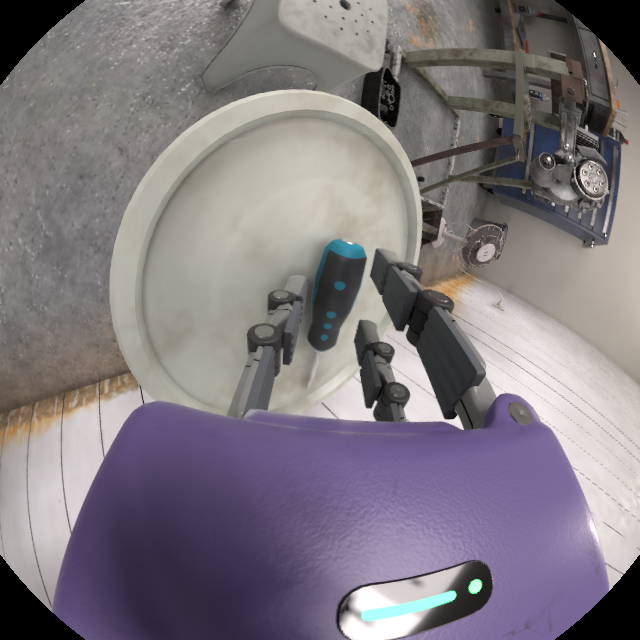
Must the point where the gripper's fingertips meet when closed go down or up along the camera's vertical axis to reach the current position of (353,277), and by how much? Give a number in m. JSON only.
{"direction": "up", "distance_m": 0.021}

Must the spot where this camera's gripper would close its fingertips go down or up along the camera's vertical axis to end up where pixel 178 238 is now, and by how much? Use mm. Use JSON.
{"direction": "up", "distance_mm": 35}

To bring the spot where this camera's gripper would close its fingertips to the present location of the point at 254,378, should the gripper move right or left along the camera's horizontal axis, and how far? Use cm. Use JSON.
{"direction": "left", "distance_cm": 3.2}

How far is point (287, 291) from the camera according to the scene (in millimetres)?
133

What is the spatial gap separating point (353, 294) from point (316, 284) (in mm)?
27

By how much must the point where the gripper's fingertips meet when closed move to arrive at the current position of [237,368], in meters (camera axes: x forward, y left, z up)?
(0.027, 0.074, -0.044)

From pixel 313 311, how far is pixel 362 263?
5.3cm

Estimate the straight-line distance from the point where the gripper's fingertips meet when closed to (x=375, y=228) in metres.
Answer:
0.10

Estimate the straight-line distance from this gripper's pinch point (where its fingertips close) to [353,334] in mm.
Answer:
121

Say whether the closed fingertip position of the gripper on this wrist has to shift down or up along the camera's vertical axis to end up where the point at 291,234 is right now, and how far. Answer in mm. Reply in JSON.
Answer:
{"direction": "up", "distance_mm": 49}

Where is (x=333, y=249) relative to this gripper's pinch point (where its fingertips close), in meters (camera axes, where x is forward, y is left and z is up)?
(0.004, 0.001, 0.039)

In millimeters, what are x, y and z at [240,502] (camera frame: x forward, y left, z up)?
(20, 9, -21)

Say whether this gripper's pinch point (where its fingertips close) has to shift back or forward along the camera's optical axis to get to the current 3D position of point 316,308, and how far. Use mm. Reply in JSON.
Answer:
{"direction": "forward", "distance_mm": 29}

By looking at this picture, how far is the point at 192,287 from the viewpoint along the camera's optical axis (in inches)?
4.81

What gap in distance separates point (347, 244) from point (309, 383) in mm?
147

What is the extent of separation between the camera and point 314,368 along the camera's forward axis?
0.730 feet

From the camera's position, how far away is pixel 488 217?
1.50m

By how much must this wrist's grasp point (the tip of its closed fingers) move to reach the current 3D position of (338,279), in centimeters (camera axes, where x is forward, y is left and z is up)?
(0.8, -0.2, 1.9)

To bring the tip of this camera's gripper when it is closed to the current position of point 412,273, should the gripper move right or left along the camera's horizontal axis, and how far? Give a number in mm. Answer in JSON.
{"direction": "right", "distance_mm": 36}

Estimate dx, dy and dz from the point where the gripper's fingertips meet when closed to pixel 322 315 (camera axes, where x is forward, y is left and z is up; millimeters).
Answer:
(28, 8, -4)
